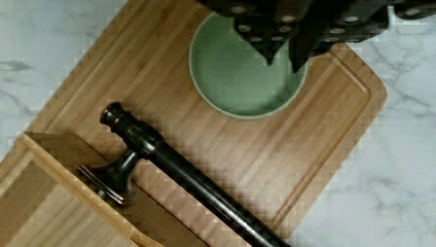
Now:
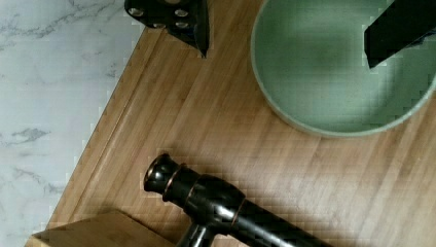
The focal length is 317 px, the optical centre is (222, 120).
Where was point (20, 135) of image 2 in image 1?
[7, 64]
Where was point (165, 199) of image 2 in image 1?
[112, 130]
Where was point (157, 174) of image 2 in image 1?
[109, 113]
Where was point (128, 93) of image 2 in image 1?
[100, 53]
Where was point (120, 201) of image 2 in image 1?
[80, 130]
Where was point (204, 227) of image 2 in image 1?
[134, 152]
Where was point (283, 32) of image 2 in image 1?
[221, 38]
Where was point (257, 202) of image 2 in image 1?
[177, 150]
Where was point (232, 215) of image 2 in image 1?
[153, 148]
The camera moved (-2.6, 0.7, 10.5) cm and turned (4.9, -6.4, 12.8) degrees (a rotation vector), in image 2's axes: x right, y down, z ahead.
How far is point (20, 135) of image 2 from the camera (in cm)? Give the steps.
Match in image 1: (7, 64)
Lens distortion: small
Without the rotation = (7, 64) rotated by (-4.9, 6.4, -12.8) degrees = (52, 136)
Shift in x = 52 - 20 = 32 px
Pixels from centre = 52 - 222 = -170 px
Depth = (focal length · move right - pixels from centre · move ahead) / shift = (317 · (-2.6) - (-170) · 10.5) / 32 = (-824.2 - (-1785)) / 32 = 960.8 / 32 = 30.0 cm
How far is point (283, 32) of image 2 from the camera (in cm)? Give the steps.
Match in image 1: (221, 38)
Lens distortion: small
Without the rotation = (221, 38) rotated by (-4.9, 6.4, -12.8) degrees = (241, 64)
Shift in x = 241 - 283 = -42 px
Pixels from centre = 241 - 222 = 19 px
Depth = (focal length · move right - pixels from centre · move ahead) / shift = (317 · (-2.6) - 19 · 10.5) / (-42) = (-824.2 - 199.5) / (-42) = -1023.7 / (-42) = 24.4 cm
